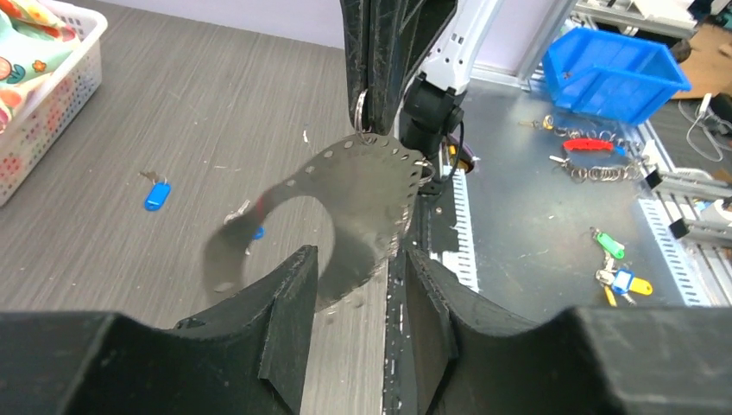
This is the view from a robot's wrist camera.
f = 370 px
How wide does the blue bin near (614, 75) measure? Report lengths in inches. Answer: around 7.2 inches
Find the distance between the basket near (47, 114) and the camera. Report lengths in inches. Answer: around 19.3 inches
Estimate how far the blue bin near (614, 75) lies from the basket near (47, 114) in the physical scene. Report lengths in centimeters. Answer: around 95.0 centimeters
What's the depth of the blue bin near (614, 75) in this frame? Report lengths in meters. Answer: around 0.723 meters
